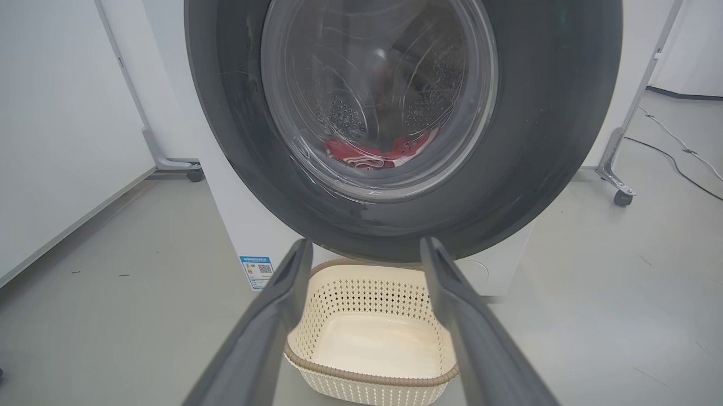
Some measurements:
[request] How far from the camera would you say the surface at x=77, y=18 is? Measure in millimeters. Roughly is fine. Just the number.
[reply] 752
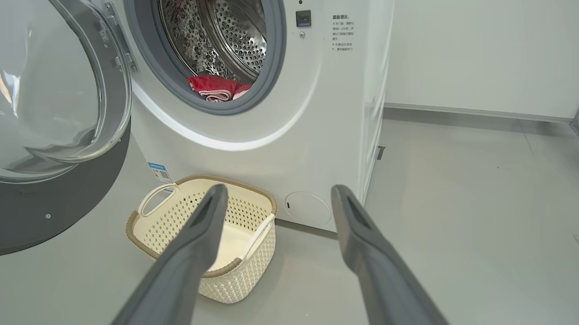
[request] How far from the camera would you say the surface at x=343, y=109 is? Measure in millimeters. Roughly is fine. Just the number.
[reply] 457
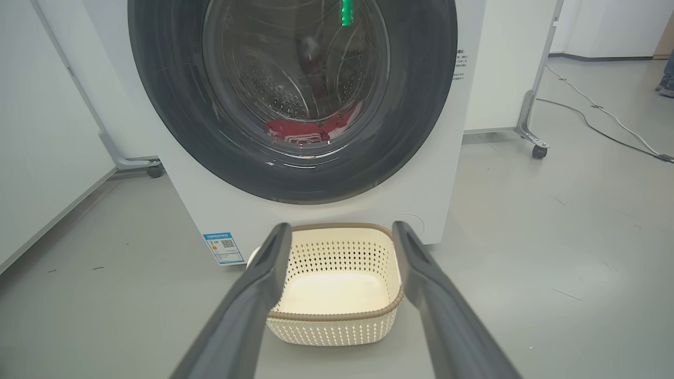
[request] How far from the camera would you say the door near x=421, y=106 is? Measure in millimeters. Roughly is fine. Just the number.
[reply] 423
